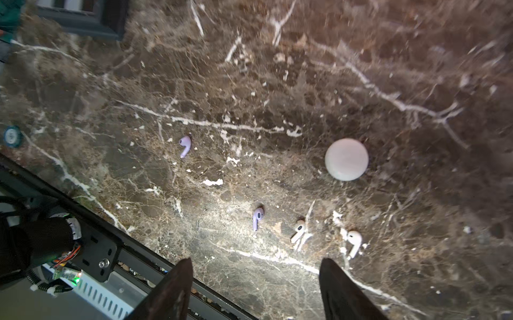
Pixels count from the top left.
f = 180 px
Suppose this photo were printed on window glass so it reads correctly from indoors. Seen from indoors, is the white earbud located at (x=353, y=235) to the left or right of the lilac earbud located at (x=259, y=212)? right
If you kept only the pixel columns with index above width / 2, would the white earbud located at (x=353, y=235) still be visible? yes
